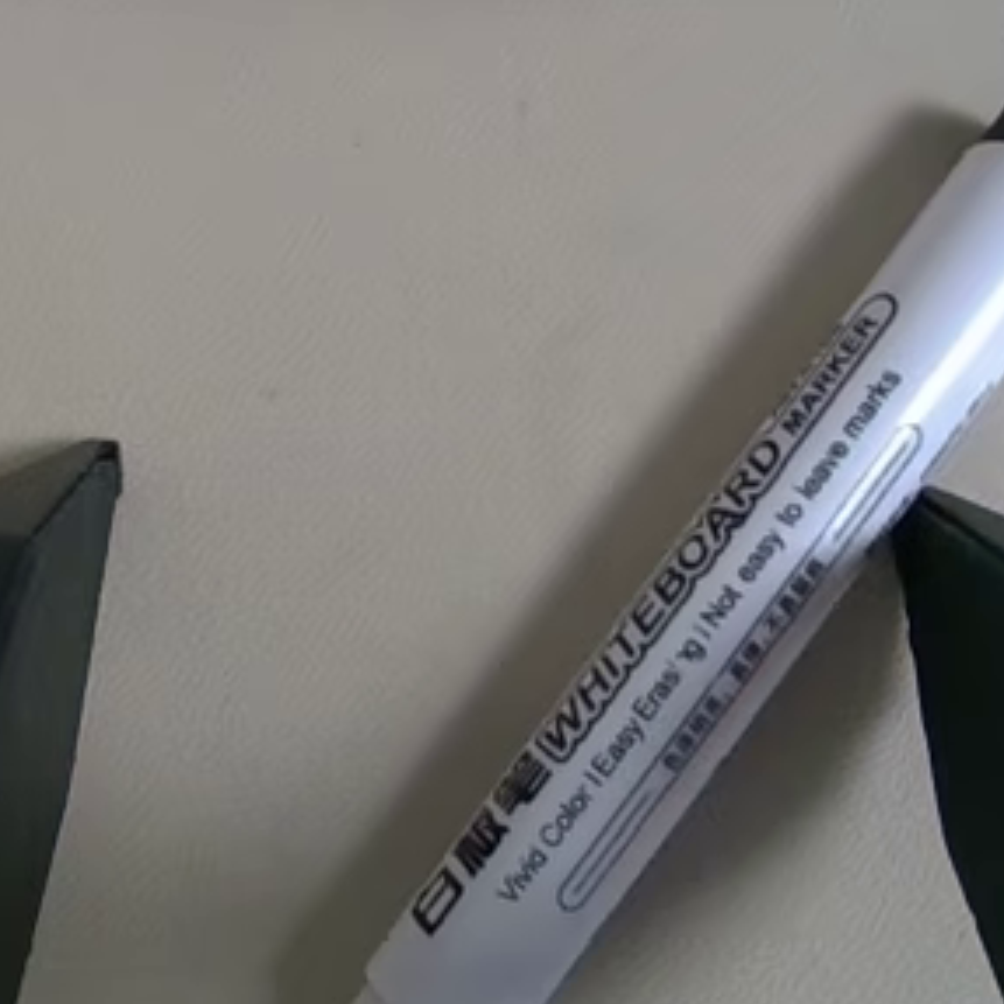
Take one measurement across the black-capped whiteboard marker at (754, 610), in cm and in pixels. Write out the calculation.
Physical size ≈ 1.3 cm
Edges: (673, 551), (803, 646)
Apparent size = √((803 - 673)² + (646 - 551)²) = 161 px
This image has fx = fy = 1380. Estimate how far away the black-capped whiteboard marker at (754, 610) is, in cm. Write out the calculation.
Distance from the camera = focal length × physical size / apparent size = 1380 × 1.3 / 161 = 11.1 cm
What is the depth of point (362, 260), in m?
0.124
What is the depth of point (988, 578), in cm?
10.3
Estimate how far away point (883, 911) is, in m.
0.117
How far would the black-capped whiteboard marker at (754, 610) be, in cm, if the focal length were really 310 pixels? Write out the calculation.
Distance from the camera = focal length × physical size / apparent size = 310 × 1.3 / 161 = 2.5 cm
